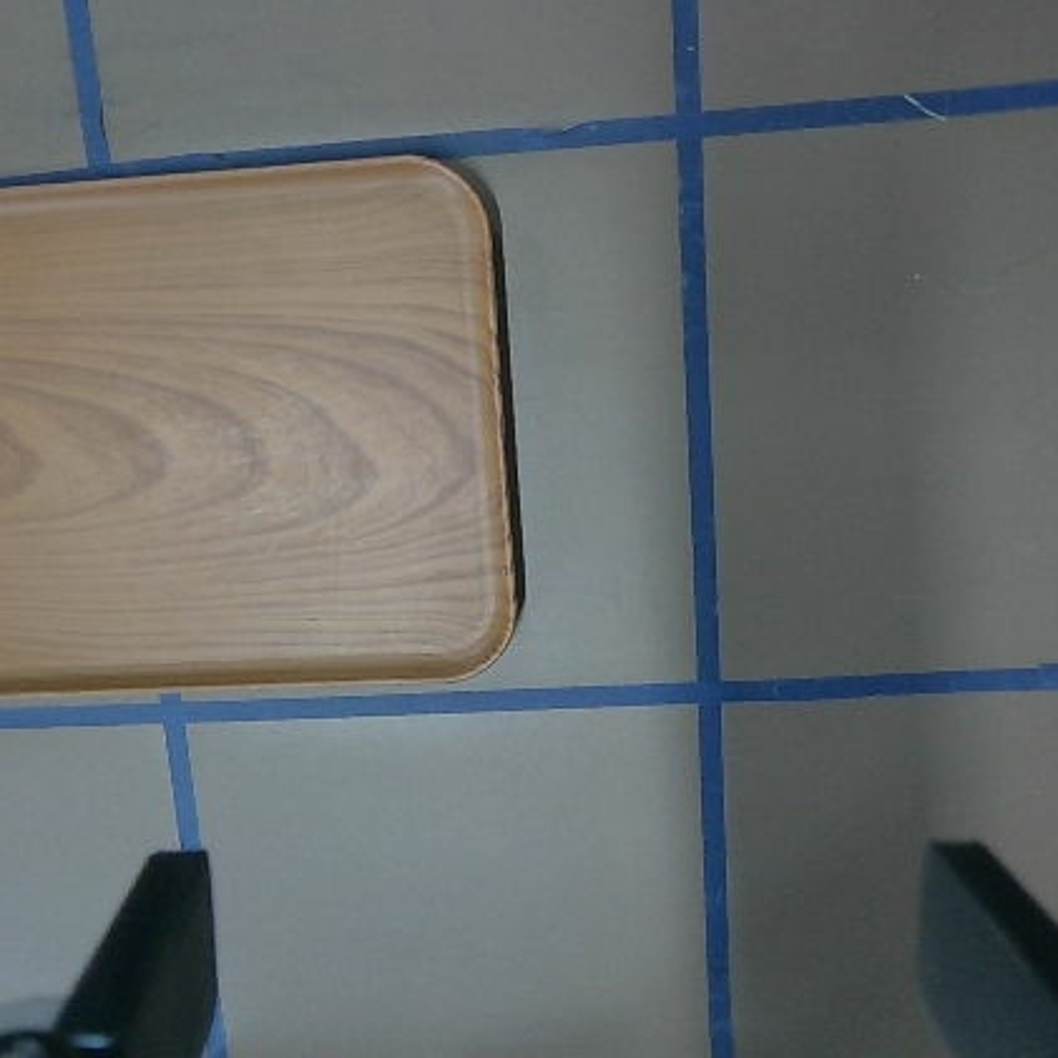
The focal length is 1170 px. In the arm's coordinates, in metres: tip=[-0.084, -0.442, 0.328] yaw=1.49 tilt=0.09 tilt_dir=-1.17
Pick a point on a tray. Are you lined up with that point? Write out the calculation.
Tray: at (147, 430)
Where the gripper would land: (566, 468)
Error right in the picture ~ -0.182 m
Error up in the picture ~ 0.019 m
Picture right, in the arm's axes = (cos(yaw), sin(yaw)) = (cos(1.49), sin(1.49)) = (0.081, 0.997)
Picture up, in the arm's axes = (-sin(yaw), cos(yaw)) = (-0.997, 0.081)
Move = error right * picture right + error up * picture up = -0.182 * (0.081, 0.997) + 0.019 * (-0.997, 0.081) = (-0.034, -0.180) m
Goal = tip + move = (-0.084, -0.442) + (-0.034, -0.180) = (-0.118, -0.622) m
Length of the move = sqrt((-0.034)**2 + (-0.180)**2) = 0.183 m
Lined up (within 0.02 m)? 0.183 >= 0.02, so no
